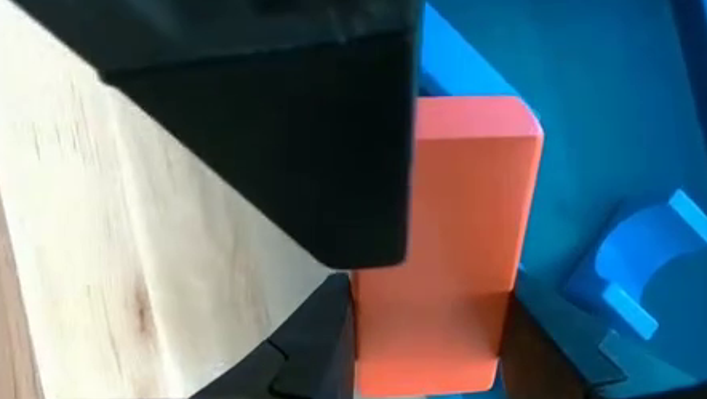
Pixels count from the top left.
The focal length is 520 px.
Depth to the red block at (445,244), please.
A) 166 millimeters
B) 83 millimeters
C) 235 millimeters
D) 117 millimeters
B
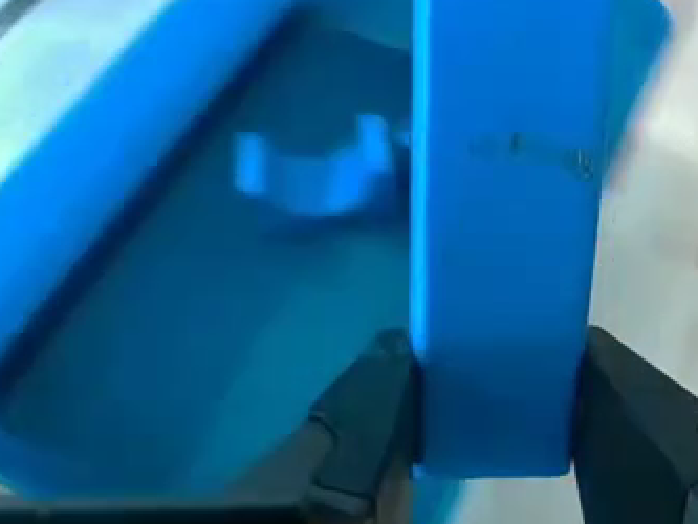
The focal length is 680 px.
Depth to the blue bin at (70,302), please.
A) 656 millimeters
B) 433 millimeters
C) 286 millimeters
C
